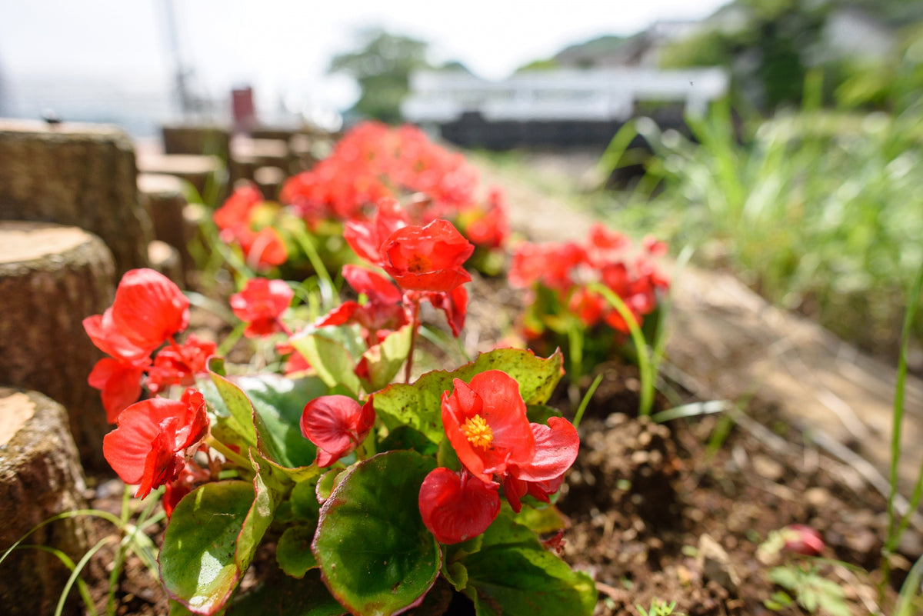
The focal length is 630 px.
Which is further into the scene, the begonia plant at (x=588, y=295) or the glossy green leaf at (x=434, y=384)?
A) the glossy green leaf
B) the begonia plant
B)
